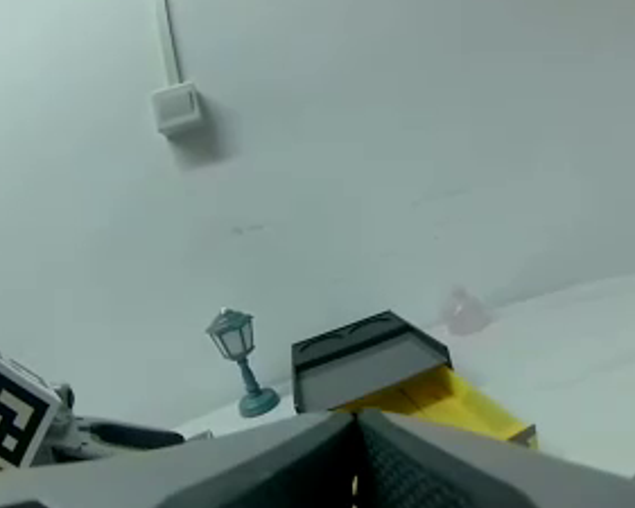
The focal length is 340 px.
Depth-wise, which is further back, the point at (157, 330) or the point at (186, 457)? the point at (157, 330)
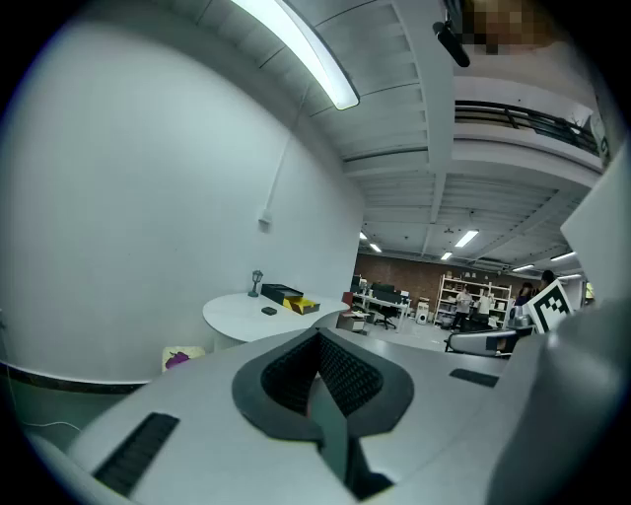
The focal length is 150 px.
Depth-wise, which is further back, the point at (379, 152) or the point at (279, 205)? the point at (379, 152)
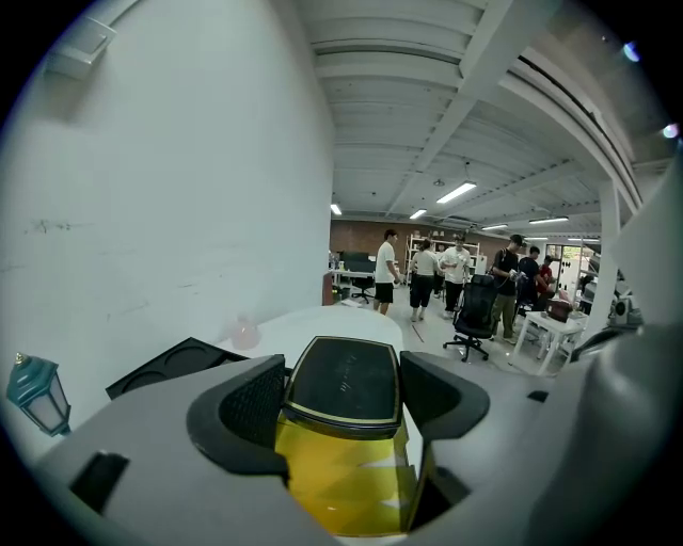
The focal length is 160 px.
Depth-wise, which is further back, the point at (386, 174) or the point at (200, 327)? the point at (386, 174)
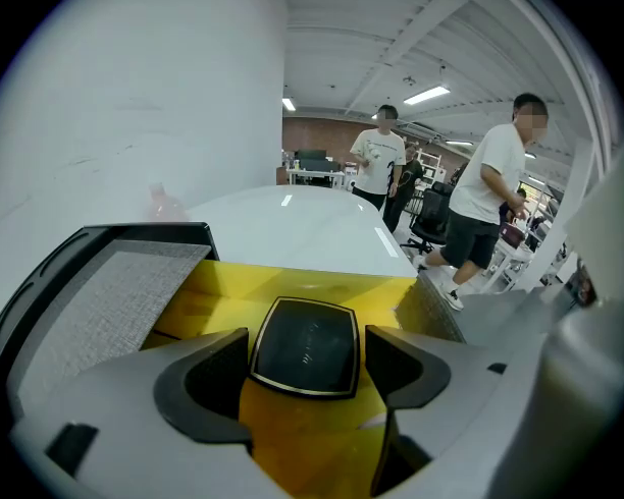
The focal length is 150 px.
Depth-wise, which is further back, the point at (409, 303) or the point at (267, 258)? the point at (267, 258)
